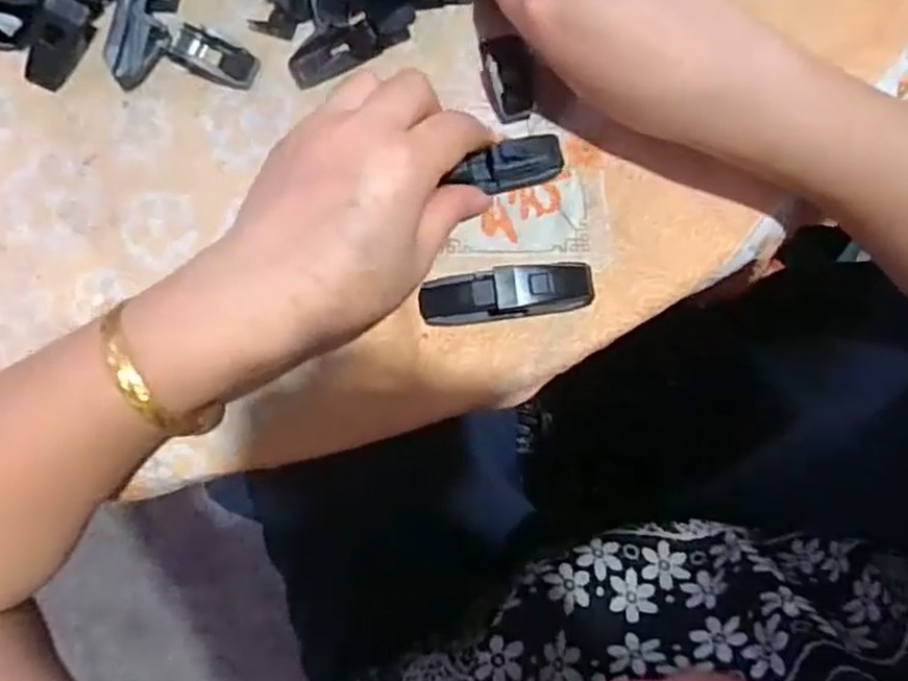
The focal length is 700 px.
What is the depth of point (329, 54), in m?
0.318
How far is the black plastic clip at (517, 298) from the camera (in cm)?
30.2
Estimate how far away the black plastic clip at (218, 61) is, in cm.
32.6
